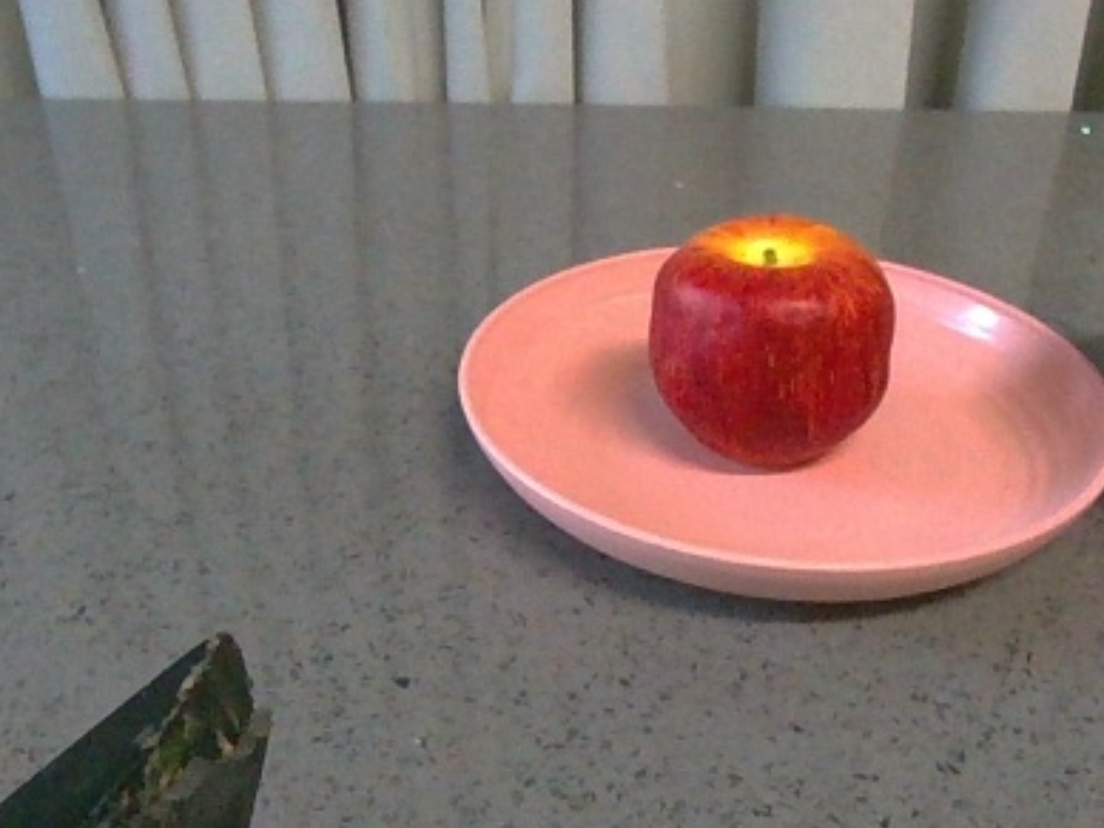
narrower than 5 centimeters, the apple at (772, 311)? nope
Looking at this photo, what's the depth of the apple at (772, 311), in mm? The camera is 302 millimeters from the apple at (772, 311).
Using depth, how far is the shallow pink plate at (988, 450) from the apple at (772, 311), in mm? They're about 95 millimeters apart.
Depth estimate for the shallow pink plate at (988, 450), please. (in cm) 34.8 centimeters or so.
